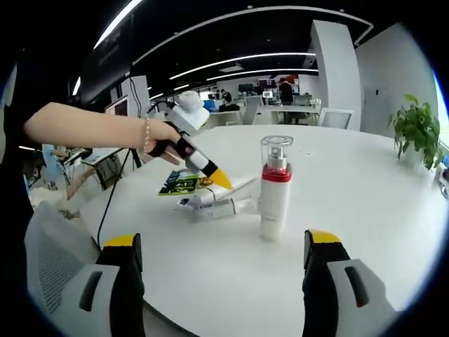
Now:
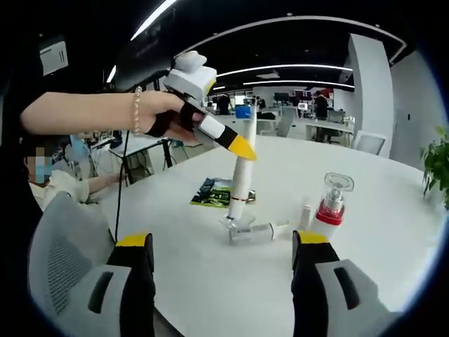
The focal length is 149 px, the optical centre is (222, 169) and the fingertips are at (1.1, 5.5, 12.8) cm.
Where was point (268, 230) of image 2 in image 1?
[229, 204]
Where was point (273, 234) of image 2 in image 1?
[235, 208]
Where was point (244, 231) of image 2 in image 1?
[206, 206]
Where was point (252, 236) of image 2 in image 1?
[214, 210]
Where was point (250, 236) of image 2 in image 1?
[212, 210]
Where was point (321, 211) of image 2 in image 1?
[266, 171]
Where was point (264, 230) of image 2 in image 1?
[225, 205]
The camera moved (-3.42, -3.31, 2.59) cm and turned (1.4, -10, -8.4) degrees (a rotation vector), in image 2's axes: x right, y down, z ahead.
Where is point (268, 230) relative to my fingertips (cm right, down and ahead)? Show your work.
Match in image 1: (229, 204)
Lens distortion: too large to triangulate
Depth ≈ 25.5 cm
Right of the camera ≈ 8.7 cm
Down from the camera ≈ 11.7 cm
From the fingertips = (right, down, depth) - fingertips = (8.7, 11.7, 25.5) - (1.1, 5.5, 12.8) = (7.6, 6.2, 12.7) cm
Would the fingertips close on that exact spot? no
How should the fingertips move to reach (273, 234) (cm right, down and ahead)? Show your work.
Match in image 1: (235, 208)
Lens distortion: too large to triangulate
Depth ≈ 25.3 cm
Right of the camera ≈ 9.9 cm
Down from the camera ≈ 12.6 cm
From the fingertips = (right, down, depth) - fingertips = (9.9, 12.6, 25.3) - (1.1, 5.5, 12.8) = (8.8, 7.1, 12.5) cm
Would the fingertips close on that exact spot? no
